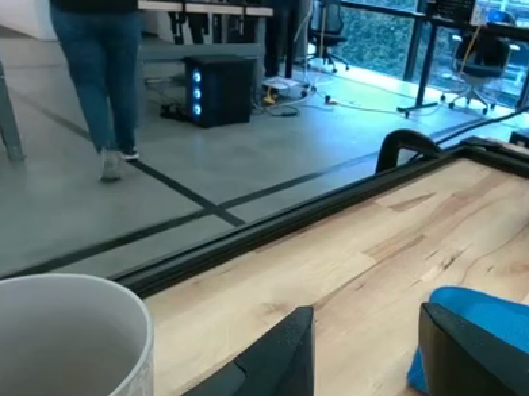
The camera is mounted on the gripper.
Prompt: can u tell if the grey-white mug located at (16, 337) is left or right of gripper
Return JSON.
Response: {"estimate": "left"}

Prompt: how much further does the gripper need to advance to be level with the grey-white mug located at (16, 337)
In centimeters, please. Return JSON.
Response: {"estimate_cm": 9}

